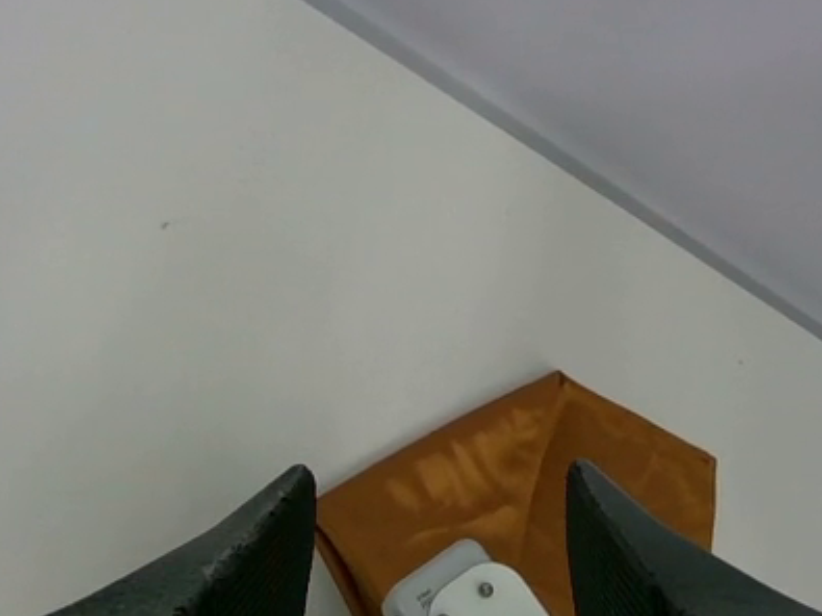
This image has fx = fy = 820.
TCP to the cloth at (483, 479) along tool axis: 19.3 centimeters
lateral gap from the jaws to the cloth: 2.8 centimeters to the right
